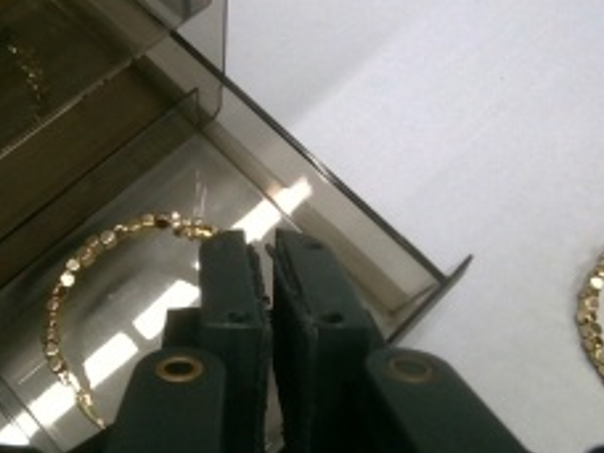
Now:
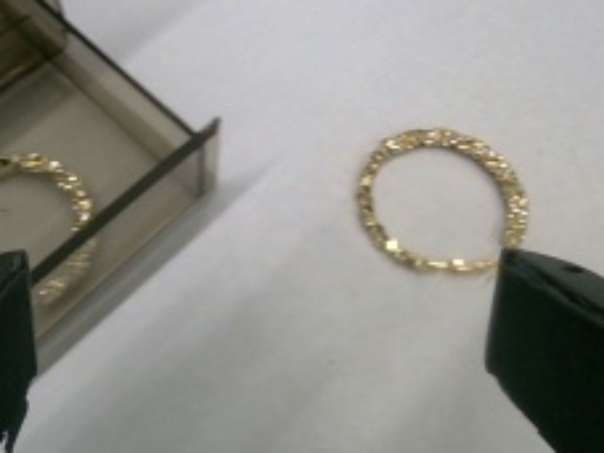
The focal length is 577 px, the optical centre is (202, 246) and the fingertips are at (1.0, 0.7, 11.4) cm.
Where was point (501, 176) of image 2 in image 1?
out of view
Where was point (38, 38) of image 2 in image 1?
[194, 111]
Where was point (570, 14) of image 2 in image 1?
out of view
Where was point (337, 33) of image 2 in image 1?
[531, 107]
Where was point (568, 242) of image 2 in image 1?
out of view
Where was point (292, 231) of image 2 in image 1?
[506, 364]
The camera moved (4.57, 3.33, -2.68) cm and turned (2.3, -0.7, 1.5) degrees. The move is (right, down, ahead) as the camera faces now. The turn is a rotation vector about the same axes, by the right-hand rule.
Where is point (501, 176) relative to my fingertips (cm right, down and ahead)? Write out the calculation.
Match in image 1: out of view, so can't triangulate
Estimated depth: about 15.5 cm
Right of the camera = (x - centre x) * depth / focal length = (501 - 202) * 15.5 / 577 = 8.0 cm
Down from the camera = (y - centre y) * depth / focal length = (176 - 246) * 15.5 / 577 = -1.9 cm
Offset = (right, down, depth) - fingertips = (8.0, -1.9, 15.5) - (1.0, 0.7, 11.4) = (7.0, -2.6, 4.1) cm
Would closing now pinch that exact spot? no
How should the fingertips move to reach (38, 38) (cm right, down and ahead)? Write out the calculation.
Match in image 1: (194, 111)
Lens distortion: small
Without the rotation = (194, 111) rotated by (-2.3, 0.7, -1.5) degrees = (198, 135)
Parallax in x = 198 - 38 = 160 px
Pixels from centre = 198 - 202 = -4 px
Depth = (focal length * move right - pixels from centre * move ahead) / parallax = (577 * 4.57 - (-4) * (-2.68)) / 160 = (2636.89 - 10.72) / 160 = 2626.17 / 160 = 16.4 cm
Right of the camera = (x - centre x) * depth / focal length = (38 - 202) * 16.4 / 577 = -4.7 cm
Down from the camera = (y - centre y) * depth / focal length = (38 - 246) * 16.4 / 577 = -5.9 cm
Offset = (right, down, depth) - fingertips = (-4.7, -5.9, 16.4) - (1.0, 0.7, 11.4) = (-5.7, -6.6, 5.0) cm
Would closing now pinch that exact spot? no
